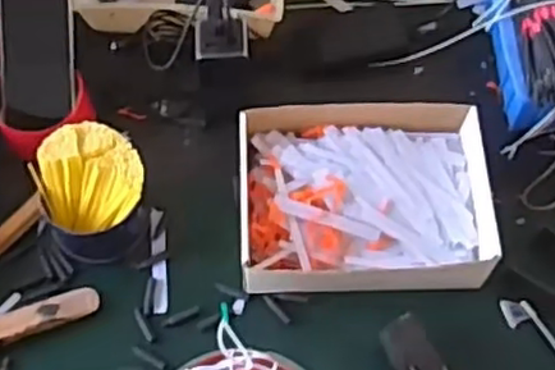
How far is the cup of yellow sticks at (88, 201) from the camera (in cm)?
81.1
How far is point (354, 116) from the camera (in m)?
0.799
